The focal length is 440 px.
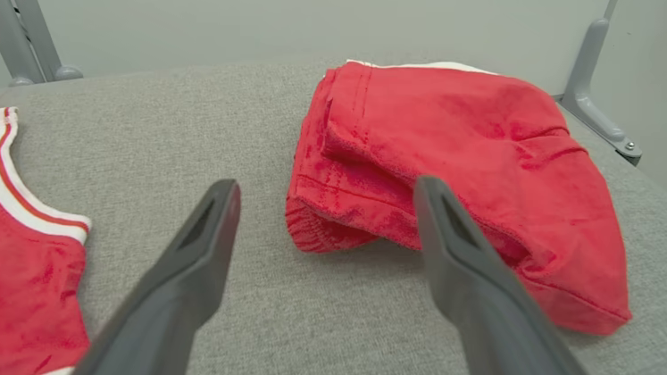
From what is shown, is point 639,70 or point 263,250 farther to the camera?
point 639,70

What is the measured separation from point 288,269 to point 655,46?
2.326m

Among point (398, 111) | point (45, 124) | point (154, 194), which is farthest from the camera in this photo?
point (45, 124)

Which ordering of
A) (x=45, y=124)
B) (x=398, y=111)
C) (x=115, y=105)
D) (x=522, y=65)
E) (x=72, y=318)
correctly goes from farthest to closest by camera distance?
1. (x=522, y=65)
2. (x=115, y=105)
3. (x=45, y=124)
4. (x=398, y=111)
5. (x=72, y=318)

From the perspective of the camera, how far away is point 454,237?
88 mm

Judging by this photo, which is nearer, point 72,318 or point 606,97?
point 72,318

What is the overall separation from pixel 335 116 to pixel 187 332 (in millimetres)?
119

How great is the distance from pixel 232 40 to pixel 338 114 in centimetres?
56.8

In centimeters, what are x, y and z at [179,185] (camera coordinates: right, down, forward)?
(-8.7, -0.1, 24.3)

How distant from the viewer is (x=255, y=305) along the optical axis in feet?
0.624

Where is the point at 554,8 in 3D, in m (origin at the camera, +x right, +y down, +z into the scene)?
(0.401, -0.326, 0.794)

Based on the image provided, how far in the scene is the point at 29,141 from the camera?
0.888ft

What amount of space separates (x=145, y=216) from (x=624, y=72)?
1994mm

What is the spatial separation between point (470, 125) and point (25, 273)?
0.222 metres

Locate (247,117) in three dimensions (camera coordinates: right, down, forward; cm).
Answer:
(-6.0, -4.9, 30.1)

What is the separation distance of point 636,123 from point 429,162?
1.625m

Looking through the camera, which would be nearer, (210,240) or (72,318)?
(210,240)

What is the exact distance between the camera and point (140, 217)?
0.731 ft

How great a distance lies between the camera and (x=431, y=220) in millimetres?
93

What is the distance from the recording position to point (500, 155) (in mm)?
212

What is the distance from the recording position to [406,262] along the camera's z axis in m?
0.212

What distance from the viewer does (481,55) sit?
0.821 meters

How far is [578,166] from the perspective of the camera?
22.5 cm
